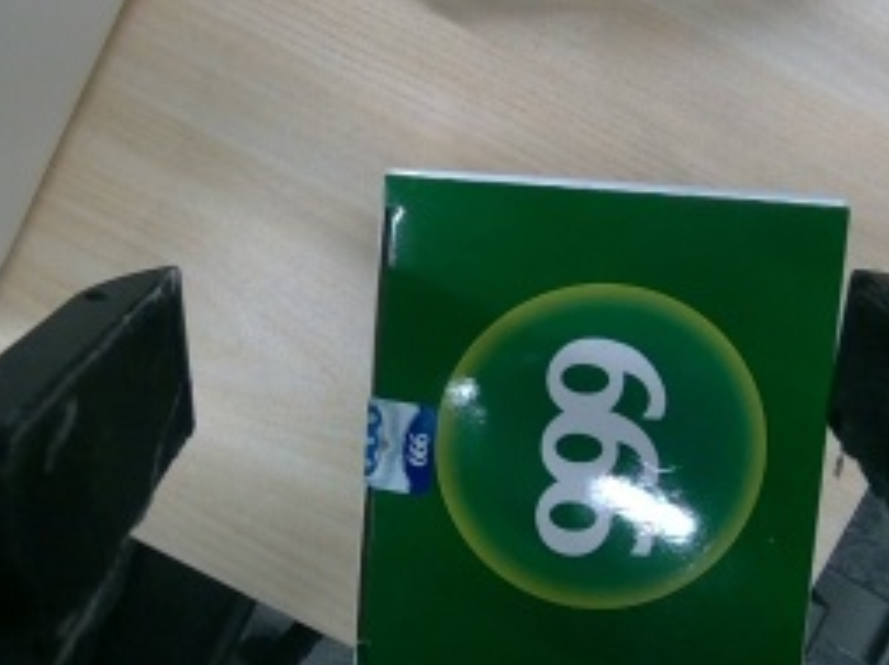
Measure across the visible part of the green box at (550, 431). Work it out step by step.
True size ≈ 7.4 cm
Endpoints: (368, 420), (819, 448)
Size in the image = √((819 - 368)² + (448 - 420)²) = 452 px
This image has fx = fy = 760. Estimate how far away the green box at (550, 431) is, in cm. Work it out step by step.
Distance = focal length × true size / size in the image = 760 × 7.4 / 452 = 12.4 cm
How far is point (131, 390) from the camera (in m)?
0.080
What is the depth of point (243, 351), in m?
0.205
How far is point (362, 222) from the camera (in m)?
0.202
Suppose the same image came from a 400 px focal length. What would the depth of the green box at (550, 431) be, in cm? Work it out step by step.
Distance = focal length × true size / size in the image = 400 × 7.4 / 452 = 6.5 cm
